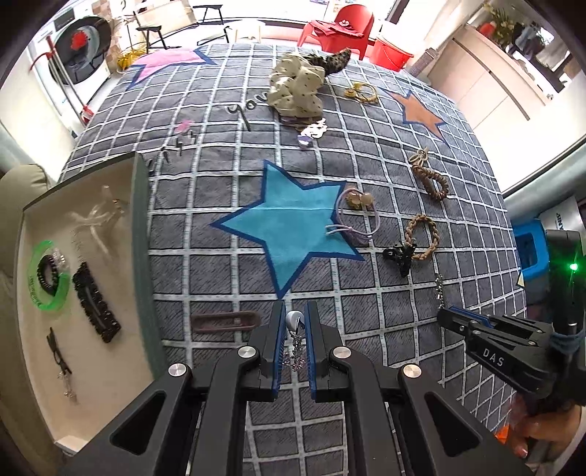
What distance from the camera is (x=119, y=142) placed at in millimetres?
197

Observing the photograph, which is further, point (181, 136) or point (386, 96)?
point (386, 96)

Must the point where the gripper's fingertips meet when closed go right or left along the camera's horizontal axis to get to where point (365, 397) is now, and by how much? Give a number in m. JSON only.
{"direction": "right", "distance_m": 0.022}

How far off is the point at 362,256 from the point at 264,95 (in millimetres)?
246

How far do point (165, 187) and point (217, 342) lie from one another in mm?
156

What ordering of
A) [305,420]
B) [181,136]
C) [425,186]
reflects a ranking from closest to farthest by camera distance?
[305,420] < [181,136] < [425,186]

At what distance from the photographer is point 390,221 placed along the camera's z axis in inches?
9.03

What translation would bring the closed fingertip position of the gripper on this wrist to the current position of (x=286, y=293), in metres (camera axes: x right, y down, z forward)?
(-0.007, 0.002, 0.058)

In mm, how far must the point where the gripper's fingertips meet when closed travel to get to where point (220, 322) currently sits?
78

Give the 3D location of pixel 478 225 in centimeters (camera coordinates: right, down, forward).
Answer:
(28.5, -3.8, 26.6)

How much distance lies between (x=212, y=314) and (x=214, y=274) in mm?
34

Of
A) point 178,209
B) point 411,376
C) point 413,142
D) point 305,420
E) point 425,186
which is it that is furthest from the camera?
point 413,142

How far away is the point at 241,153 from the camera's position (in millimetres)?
219

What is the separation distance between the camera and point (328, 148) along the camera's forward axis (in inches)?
9.51

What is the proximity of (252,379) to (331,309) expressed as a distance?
129 millimetres

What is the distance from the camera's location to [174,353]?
0.511ft

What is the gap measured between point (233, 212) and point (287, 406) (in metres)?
0.180

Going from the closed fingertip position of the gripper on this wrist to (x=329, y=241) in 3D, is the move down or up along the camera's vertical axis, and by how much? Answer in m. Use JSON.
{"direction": "up", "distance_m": 0.043}

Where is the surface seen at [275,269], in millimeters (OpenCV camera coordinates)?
(-17, 17, 193)

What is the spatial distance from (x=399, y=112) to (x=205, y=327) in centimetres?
41.1

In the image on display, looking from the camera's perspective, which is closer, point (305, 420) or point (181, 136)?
point (305, 420)

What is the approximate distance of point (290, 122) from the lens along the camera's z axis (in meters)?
0.243

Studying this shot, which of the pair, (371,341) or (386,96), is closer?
(371,341)

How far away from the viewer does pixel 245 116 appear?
237 millimetres

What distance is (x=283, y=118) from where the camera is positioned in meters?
0.239

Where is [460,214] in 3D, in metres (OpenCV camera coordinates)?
(0.237, -0.052, 0.259)

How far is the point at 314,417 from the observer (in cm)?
16.1
